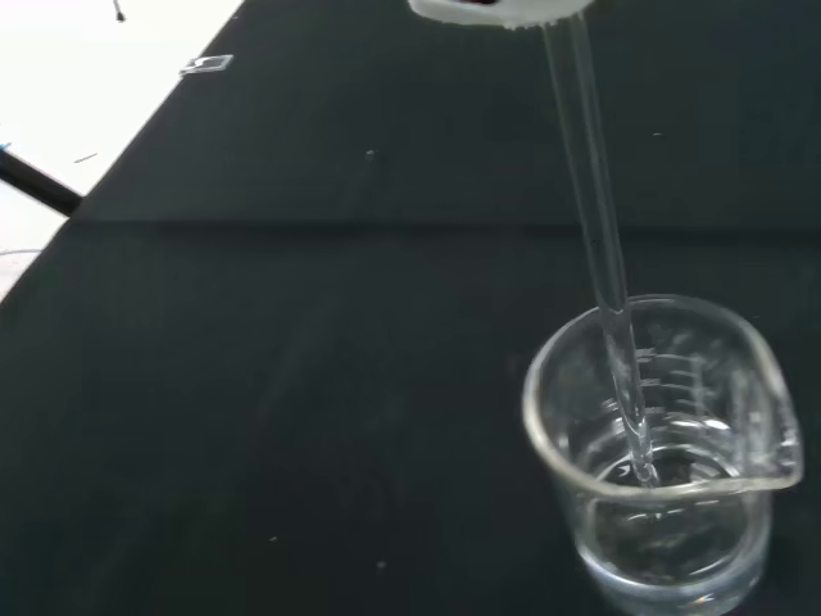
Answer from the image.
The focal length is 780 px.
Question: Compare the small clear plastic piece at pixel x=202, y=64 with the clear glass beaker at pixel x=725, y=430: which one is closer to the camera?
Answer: Looks like the clear glass beaker.

